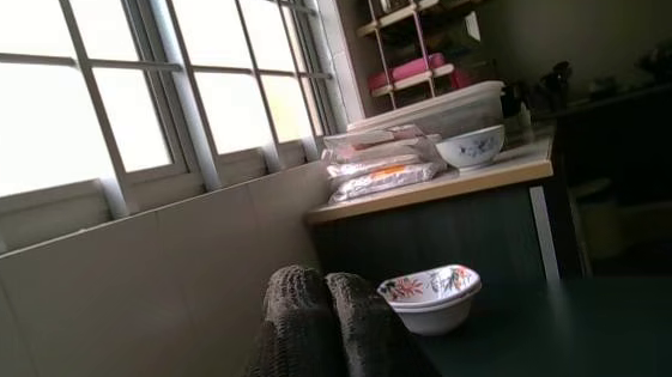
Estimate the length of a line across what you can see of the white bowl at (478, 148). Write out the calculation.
Real size ≈ 10.0 cm
Endpoints: (443, 158), (503, 141)
Size in pixels = √((503 - 443)² + (158 - 141)²) = 62 px
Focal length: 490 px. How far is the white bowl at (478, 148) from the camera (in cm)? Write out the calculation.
Distance from the camera = focal length · real size / size in pixels = 490 · 10.0 / 62 = 79.0 cm
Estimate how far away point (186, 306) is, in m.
0.59
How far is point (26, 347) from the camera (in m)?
0.41
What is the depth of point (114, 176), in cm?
61.0
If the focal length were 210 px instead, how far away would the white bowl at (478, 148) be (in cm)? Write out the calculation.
Distance from the camera = focal length · real size / size in pixels = 210 · 10.0 / 62 = 33.9 cm
